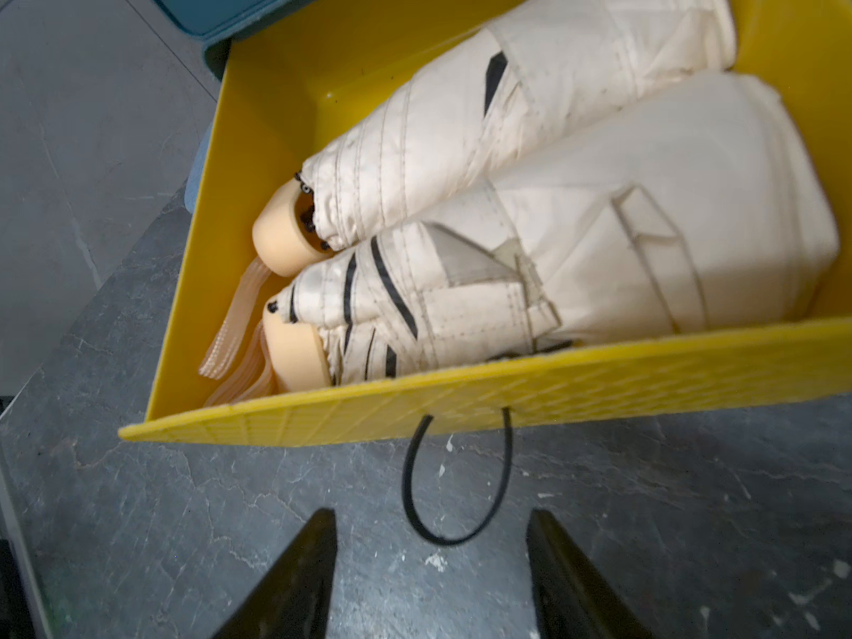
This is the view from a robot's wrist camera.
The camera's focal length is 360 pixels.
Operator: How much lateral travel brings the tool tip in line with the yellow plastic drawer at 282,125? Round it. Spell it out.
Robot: Eight centimetres left
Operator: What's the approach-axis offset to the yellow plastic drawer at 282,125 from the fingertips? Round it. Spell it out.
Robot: Fourteen centimetres
